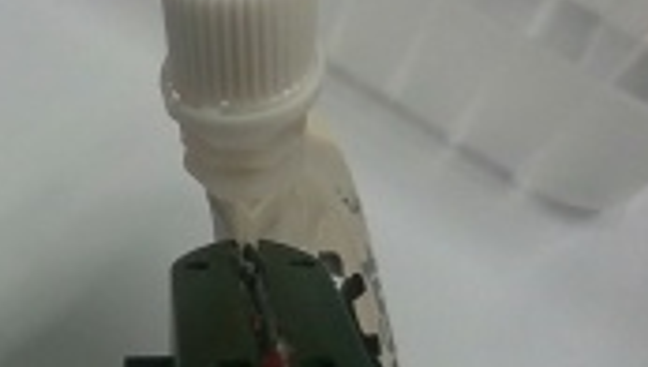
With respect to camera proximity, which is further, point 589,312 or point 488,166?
point 488,166

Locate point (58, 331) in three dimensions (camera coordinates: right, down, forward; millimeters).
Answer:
(-66, 36, 193)

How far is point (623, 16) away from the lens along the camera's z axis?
0.368m

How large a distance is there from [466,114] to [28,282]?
0.149 metres

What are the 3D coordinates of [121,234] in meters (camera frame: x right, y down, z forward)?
(-0.056, 0.014, 0.219)

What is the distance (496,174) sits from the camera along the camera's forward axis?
288 mm

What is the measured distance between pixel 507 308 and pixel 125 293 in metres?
0.114

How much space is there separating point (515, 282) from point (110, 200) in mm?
124

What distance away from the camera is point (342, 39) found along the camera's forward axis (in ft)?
0.917

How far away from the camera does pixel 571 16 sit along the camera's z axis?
1.190 feet

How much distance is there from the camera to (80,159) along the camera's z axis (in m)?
0.231

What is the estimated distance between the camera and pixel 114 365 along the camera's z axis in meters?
0.192

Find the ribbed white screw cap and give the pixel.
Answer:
(237, 1)

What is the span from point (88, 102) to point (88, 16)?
0.041m

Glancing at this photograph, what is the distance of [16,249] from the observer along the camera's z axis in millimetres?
204

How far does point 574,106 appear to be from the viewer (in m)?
0.256
